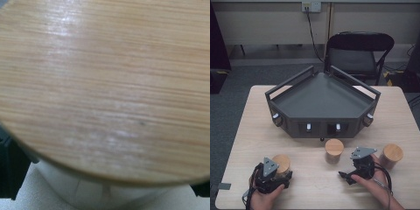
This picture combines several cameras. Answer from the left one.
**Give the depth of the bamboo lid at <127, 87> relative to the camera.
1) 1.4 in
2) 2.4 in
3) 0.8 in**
2) 2.4 in

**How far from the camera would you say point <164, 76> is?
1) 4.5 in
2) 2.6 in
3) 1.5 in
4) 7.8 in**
2) 2.6 in

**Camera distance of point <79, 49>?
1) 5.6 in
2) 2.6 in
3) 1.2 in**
2) 2.6 in

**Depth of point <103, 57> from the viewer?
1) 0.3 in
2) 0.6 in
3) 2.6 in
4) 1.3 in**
3) 2.6 in

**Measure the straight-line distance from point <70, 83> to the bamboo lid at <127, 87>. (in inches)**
0.7 in

